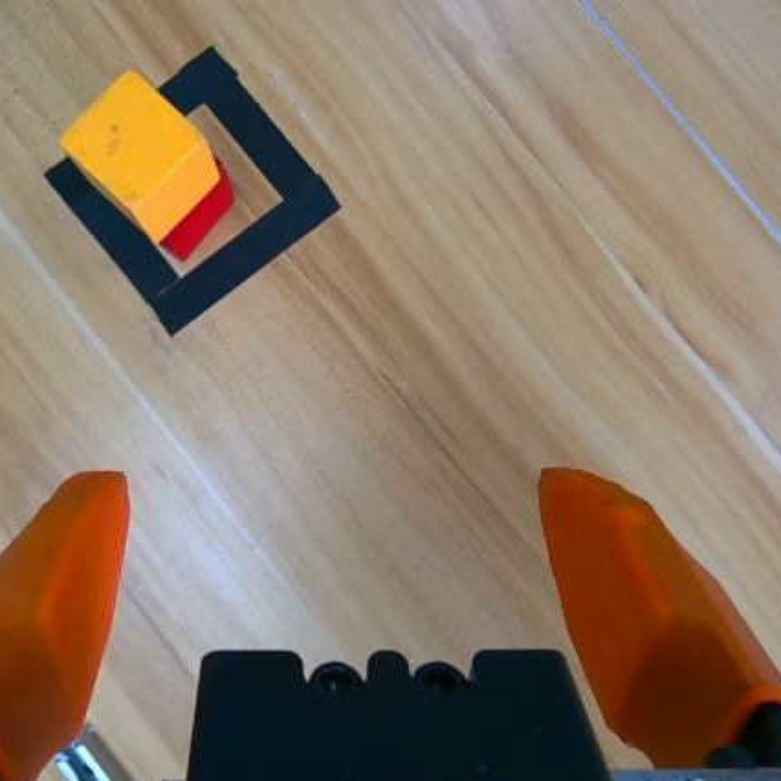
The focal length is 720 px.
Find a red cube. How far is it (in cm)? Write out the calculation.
Location: (215, 206)
Opposite edges: (176, 255), (226, 177)
Size in pixels = √((226 − 176)² + (255 − 177)²) = 93 px
Physical size ≈ 4.2 cm
Distance = focal length × physical size / size in pixels = 720 × 4.2 / 93 = 32.5 cm
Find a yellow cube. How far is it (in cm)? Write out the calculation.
Location: (136, 147)
Opposite edges: (106, 193), (181, 115)
Size in pixels = √((181 − 106)² + (193 − 115)²) = 108 px
Physical size ≈ 4.0 cm
Distance = focal length × physical size / size in pixels = 720 × 4.0 / 108 = 26.7 cm
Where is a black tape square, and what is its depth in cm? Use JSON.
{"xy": [206, 81], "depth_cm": 34.6}
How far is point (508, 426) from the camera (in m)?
0.337
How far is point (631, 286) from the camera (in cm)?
33.8
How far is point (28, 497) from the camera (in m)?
0.340
